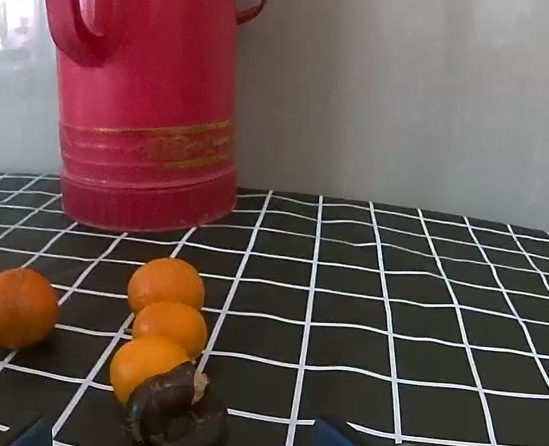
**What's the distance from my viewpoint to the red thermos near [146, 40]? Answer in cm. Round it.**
31 centimetres

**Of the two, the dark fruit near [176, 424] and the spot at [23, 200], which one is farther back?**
the spot at [23, 200]

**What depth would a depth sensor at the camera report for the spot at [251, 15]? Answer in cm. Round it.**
40 centimetres

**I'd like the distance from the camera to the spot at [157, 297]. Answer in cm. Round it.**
23 centimetres

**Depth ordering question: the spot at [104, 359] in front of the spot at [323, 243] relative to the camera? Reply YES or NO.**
YES

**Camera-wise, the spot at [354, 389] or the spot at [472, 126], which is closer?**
the spot at [354, 389]

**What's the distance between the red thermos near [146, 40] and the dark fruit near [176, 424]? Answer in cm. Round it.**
25 centimetres

